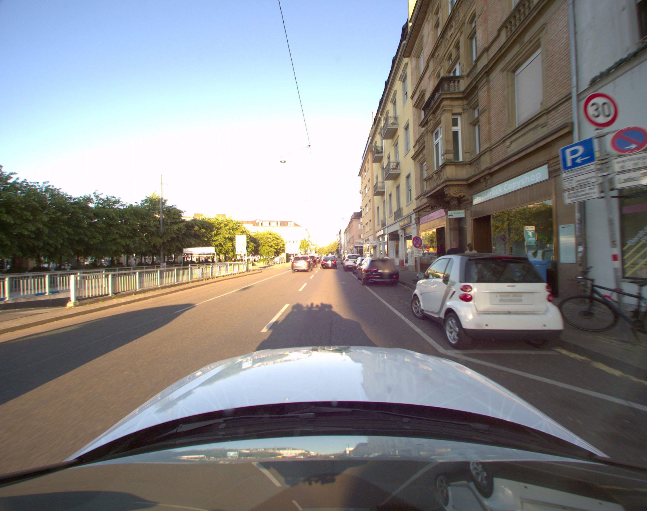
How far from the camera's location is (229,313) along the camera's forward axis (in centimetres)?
677

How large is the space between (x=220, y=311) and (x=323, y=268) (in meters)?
22.0

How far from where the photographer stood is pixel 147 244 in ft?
81.6

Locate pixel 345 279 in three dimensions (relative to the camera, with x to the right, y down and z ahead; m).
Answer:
(1.12, 1.63, 15.85)

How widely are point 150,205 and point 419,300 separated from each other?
98.5 feet

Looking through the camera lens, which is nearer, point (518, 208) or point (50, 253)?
point (518, 208)

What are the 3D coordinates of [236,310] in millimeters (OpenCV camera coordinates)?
(-2726, 1640, 7177)

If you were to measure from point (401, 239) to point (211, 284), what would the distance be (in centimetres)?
1571

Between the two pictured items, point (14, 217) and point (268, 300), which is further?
point (14, 217)

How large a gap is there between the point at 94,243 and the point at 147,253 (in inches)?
171

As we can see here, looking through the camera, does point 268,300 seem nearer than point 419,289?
No

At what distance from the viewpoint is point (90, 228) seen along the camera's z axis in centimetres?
2048

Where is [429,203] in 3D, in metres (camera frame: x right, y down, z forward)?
(5.32, -2.63, 12.73)

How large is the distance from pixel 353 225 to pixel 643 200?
200ft

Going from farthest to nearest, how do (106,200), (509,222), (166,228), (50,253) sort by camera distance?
1. (166,228)
2. (106,200)
3. (50,253)
4. (509,222)

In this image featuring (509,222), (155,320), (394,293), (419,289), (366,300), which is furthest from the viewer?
(509,222)

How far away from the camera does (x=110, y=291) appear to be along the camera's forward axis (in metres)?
9.78

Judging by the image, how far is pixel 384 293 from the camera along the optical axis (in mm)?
9808

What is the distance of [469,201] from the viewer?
35.1ft

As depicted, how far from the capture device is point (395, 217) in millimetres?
22906

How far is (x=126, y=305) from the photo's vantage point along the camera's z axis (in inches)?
371

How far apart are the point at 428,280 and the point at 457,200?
317 inches

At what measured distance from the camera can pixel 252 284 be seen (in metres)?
14.3
